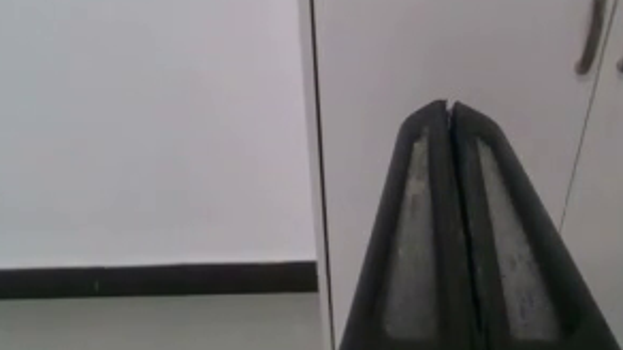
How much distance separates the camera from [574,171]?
2.215 feet

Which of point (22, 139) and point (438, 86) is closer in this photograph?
point (438, 86)

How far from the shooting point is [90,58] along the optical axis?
0.93 metres

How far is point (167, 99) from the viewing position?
3.188 feet

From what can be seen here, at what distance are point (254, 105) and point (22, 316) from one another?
56.5cm

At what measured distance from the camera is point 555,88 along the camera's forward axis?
0.61 m

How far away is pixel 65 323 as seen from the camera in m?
1.20

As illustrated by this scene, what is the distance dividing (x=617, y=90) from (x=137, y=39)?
1.932ft

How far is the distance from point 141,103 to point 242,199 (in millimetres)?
214

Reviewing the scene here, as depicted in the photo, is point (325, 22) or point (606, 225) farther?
point (606, 225)

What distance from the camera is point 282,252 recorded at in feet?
3.81

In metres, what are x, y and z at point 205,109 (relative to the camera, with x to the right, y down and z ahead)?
(-0.142, -0.090, 0.980)

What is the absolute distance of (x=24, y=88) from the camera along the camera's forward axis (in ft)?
3.17

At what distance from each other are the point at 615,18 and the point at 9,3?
70.2cm

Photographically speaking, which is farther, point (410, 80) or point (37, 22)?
point (37, 22)

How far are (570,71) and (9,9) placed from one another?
671 millimetres

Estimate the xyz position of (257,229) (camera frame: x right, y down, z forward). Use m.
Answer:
(-0.084, 0.084, 1.130)

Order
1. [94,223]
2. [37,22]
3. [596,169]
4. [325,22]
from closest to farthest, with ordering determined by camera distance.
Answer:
[325,22] < [596,169] < [37,22] < [94,223]

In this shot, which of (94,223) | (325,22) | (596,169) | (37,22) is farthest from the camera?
(94,223)

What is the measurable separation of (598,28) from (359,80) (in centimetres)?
20.4

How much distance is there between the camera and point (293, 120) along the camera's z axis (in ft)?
3.21

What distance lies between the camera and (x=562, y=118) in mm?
630

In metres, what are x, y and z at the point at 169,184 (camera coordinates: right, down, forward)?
(-0.208, 0.013, 1.072)
